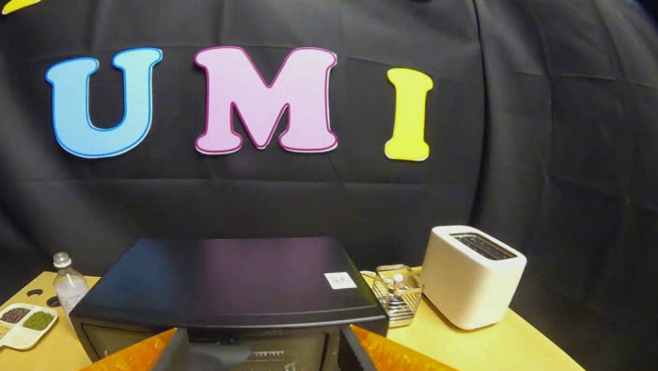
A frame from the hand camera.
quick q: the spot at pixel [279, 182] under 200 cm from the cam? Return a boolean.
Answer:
True
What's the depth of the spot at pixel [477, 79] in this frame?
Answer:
94.2 cm.
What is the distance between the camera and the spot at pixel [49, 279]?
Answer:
47.4 cm.
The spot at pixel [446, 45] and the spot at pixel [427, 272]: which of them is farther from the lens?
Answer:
The spot at pixel [446, 45].
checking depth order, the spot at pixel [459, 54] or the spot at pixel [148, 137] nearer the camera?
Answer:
The spot at pixel [148, 137].
